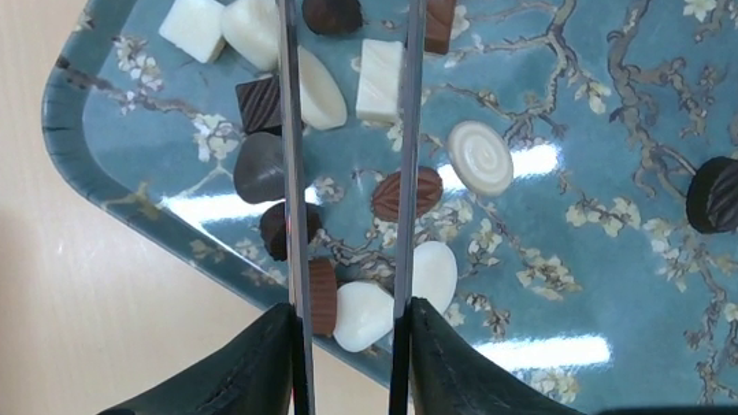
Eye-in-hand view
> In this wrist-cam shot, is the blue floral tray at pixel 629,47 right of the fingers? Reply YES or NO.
YES
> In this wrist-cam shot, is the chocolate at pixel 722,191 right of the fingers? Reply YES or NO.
YES
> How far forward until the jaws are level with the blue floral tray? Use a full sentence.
The forward offset of the blue floral tray from the gripper's fingertips along the gripper's axis is 14.9 centimeters.
